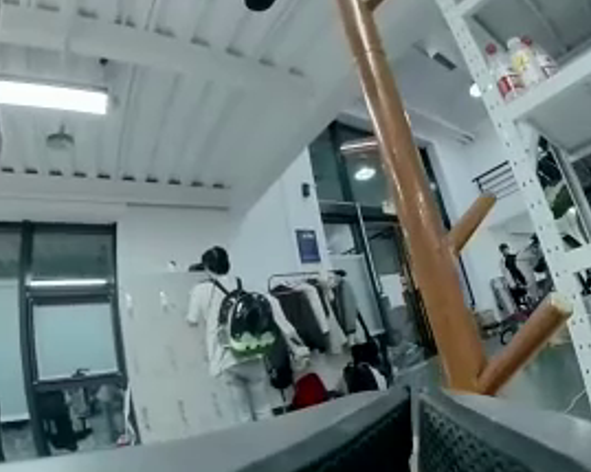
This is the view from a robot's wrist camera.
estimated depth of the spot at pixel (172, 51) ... 1.9 m.
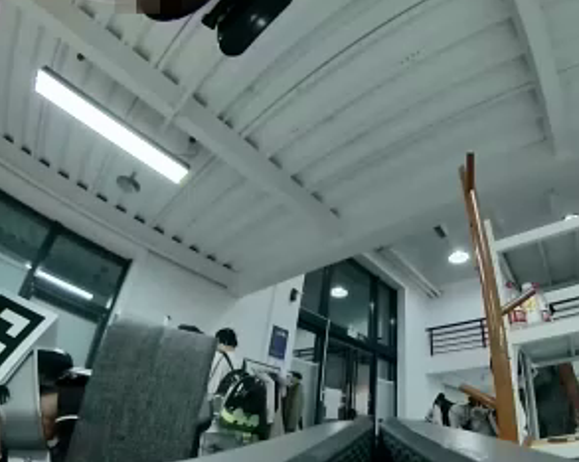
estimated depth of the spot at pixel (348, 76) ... 1.7 m.
